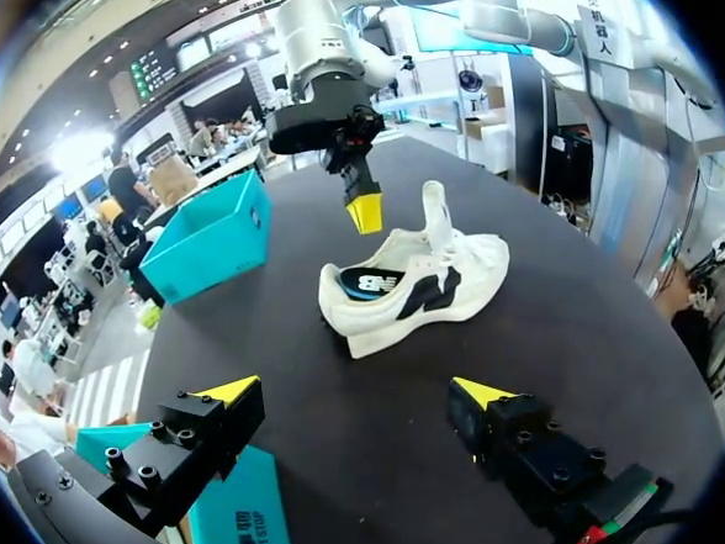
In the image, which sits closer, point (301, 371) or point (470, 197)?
point (301, 371)

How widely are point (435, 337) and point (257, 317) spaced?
307 mm

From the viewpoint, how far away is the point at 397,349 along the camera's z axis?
33.1 cm

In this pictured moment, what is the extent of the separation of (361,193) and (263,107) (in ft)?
20.188

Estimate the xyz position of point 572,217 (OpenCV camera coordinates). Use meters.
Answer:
(1.673, -0.452, 1.547)

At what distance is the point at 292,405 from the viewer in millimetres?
300

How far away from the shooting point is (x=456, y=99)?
204.6cm

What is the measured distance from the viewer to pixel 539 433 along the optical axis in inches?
2.10

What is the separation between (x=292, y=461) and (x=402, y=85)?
548.1 centimetres

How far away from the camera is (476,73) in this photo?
7.963 feet

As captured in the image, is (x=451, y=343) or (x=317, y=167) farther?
(x=317, y=167)

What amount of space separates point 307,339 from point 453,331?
211 mm

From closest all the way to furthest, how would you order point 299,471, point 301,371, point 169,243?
point 299,471
point 301,371
point 169,243

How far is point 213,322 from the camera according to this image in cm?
45.5

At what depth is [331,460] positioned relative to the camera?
23.7 cm

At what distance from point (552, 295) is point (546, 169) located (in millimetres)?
2015

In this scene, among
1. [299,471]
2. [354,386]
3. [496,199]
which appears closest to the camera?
[299,471]

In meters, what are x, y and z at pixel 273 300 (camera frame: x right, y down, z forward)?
(-0.165, 0.052, 0.462)

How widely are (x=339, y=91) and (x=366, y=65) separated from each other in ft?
0.243

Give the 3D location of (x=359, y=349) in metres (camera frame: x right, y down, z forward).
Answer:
(-0.004, 0.100, 0.328)

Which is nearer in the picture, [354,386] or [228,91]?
[354,386]

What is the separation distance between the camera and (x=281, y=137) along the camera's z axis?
0.751ft

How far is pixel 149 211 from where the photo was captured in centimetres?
227.5
